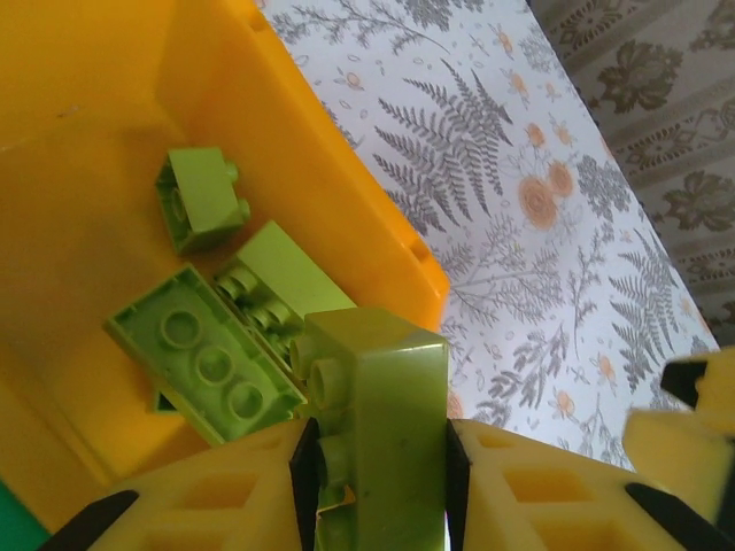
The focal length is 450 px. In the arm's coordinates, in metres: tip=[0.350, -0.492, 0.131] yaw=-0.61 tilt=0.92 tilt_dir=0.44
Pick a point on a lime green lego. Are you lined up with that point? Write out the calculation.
Lime green lego: at (373, 413)
Going straight down, the gripper lands at: (379, 439)
Error right in the picture ≈ -0.010 m
Error up in the picture ≈ 0.005 m
Picture right, in the arm's axes = (cos(yaw), sin(yaw)) = (cos(-0.61), sin(-0.61)) = (0.820, -0.573)
Picture up, in the arm's axes = (-sin(yaw), cos(yaw)) = (0.573, 0.820)
Move = error right × picture right + error up × picture up = -0.010 × (0.820, -0.573) + 0.005 × (0.573, 0.820) = (-0.005, 0.010) m
New position = tip + move = (0.350, -0.492) + (-0.005, 0.010) = (0.345, -0.482) m
Length of the move = √((-0.005)² + 0.010²) = 0.011 m
Lined up (within 0.02 m)? 0.011 < 0.02, so yes
